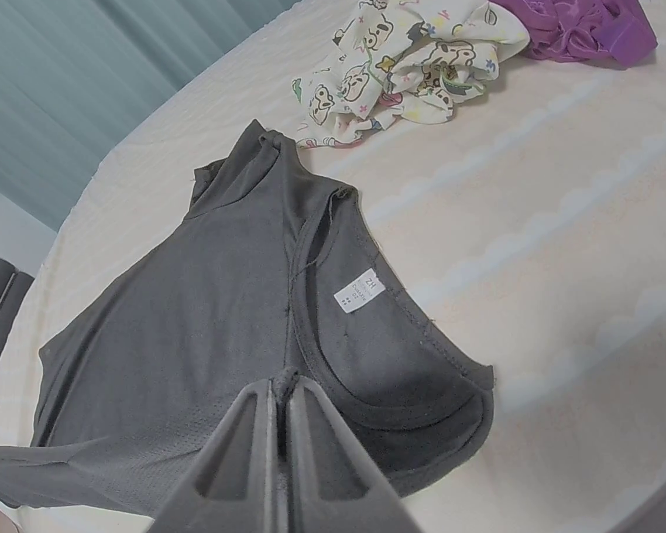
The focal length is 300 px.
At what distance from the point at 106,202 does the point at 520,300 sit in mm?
918

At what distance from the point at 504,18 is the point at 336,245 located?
251mm

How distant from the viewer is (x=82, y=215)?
0.792 meters

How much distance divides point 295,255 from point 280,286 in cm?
3.1

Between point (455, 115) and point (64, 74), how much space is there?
193.0cm

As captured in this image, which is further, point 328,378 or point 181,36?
point 181,36

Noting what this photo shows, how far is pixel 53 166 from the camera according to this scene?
1.428 m

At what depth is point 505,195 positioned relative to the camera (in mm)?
196

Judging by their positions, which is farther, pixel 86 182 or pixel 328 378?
pixel 86 182

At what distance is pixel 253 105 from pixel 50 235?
2552mm

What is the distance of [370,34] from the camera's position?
10.17 inches

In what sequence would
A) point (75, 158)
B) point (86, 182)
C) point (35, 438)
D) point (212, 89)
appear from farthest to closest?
1. point (86, 182)
2. point (75, 158)
3. point (212, 89)
4. point (35, 438)

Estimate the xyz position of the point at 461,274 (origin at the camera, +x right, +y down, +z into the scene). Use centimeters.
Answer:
(8.1, 0.6, 18.9)

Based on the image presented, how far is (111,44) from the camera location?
995 millimetres

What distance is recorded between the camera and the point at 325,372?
191 mm

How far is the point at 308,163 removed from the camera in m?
0.315

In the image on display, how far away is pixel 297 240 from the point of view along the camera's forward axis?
0.778ft

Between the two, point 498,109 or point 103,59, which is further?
point 103,59

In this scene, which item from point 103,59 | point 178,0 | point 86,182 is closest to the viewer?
point 178,0

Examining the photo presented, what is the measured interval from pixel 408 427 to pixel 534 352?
7.5 centimetres

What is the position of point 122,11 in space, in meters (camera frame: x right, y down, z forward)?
(-0.946, -1.192, 0.889)

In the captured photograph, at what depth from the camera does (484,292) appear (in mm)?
177

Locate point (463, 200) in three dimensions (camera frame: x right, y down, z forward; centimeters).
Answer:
(9.5, -4.5, 21.0)
